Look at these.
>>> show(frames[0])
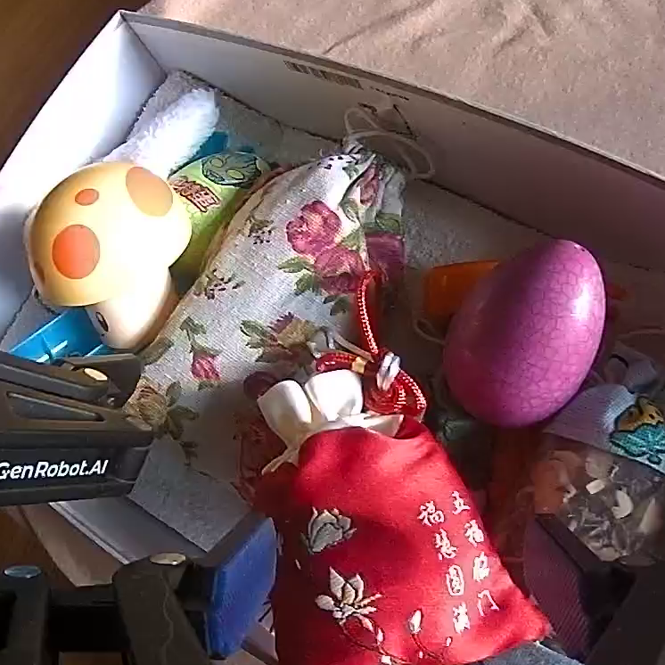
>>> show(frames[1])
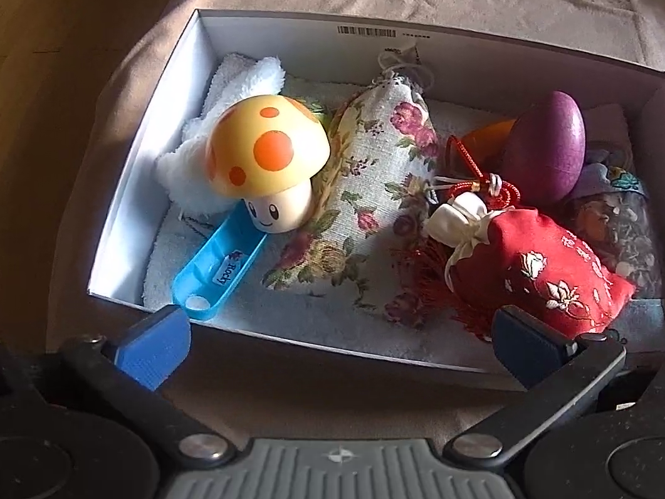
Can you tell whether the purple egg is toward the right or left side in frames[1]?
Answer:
Right
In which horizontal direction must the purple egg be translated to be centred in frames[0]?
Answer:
Left
